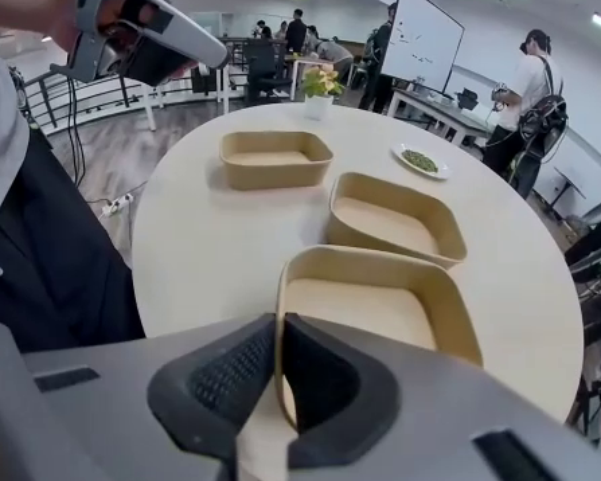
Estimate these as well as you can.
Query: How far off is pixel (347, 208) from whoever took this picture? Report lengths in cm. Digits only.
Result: 28.0
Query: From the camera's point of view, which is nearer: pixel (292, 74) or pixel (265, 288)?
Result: pixel (265, 288)
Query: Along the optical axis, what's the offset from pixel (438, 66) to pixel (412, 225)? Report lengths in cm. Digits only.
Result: -125.4
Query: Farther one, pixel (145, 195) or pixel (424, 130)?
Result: pixel (424, 130)
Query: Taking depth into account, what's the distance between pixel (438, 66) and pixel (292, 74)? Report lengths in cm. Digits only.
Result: 222.4
